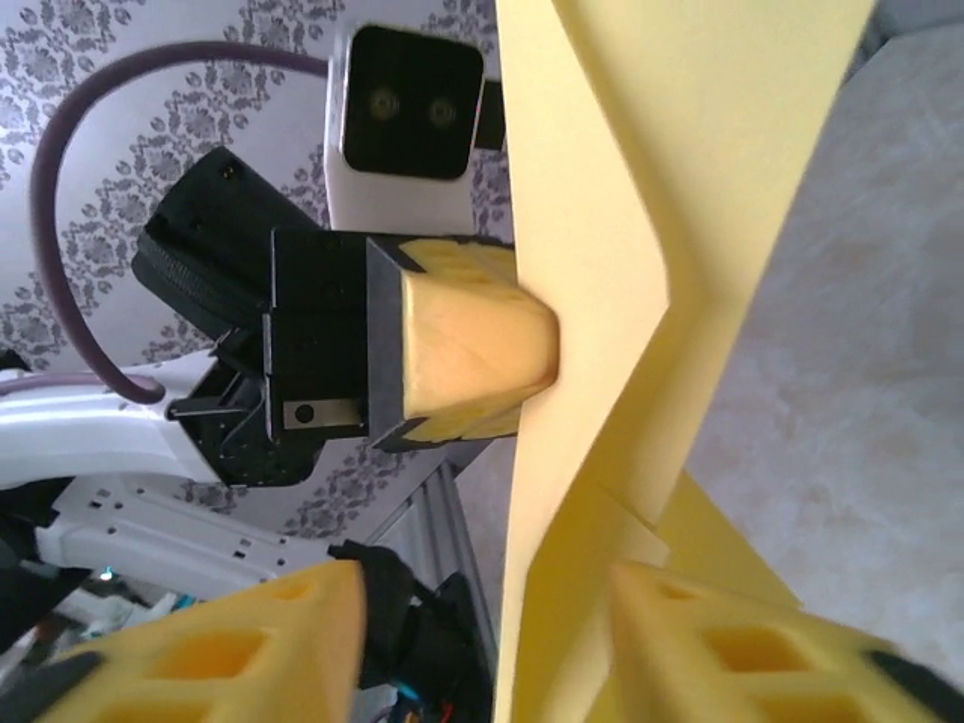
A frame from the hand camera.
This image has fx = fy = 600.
(1) how much do we shift the wrist sideways to center the fingers on the yellow paper sheet at (665, 119)
Report lengths in cm.
Solution: Right 2.9 cm.
(2) Ignoring left-right and up-down, how far ahead of the fingers along the tool axis is the yellow paper sheet at (665, 119) in cm?
Solution: 3.4 cm.
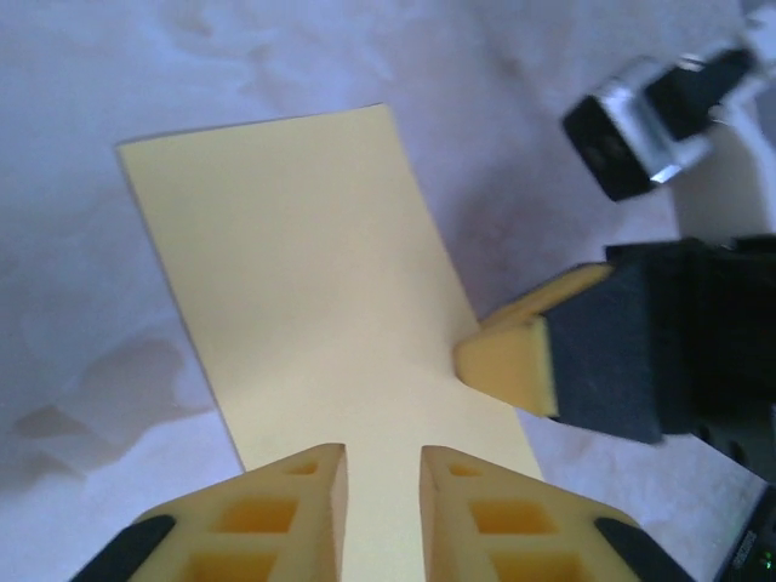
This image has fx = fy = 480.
(3) how much do we shift the wrist sideways to center the fingers on the pale yellow paper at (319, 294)
Report lengths in cm.
Solution: Left 2.2 cm.
(4) Ignoring left-right and up-down, how far ahead of the fingers along the tool axis is the pale yellow paper in cm?
Solution: 7.4 cm.
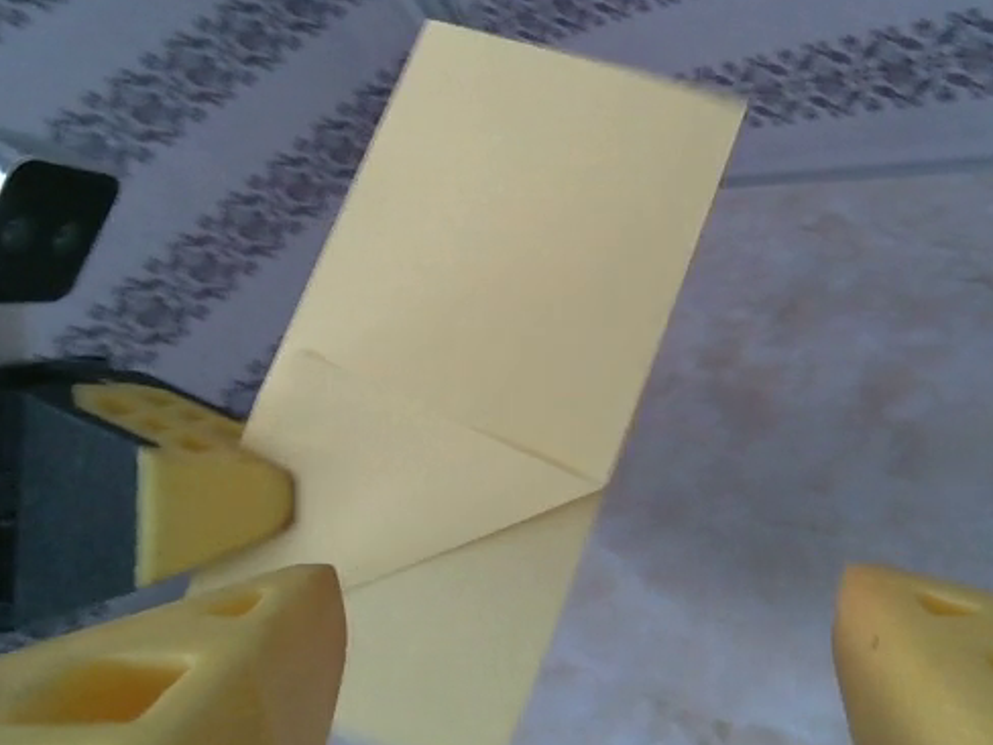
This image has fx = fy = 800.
(5) how much do we shift the wrist sideways to center the fingers on the paper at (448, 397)
Report lengths in cm.
Solution: Left 3.7 cm.
(6) Ignoring left-right and up-down, how far ahead of the fingers along the tool axis is the paper in cm?
Solution: 11.5 cm.
